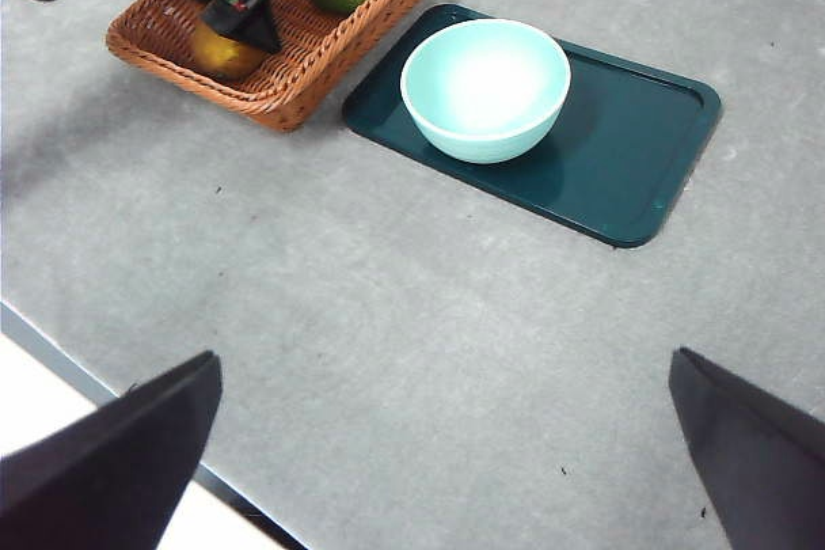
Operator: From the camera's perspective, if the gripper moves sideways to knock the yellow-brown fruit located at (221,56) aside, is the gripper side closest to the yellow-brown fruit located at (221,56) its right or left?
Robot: Left
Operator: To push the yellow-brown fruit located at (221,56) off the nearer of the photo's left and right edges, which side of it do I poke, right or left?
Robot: Right
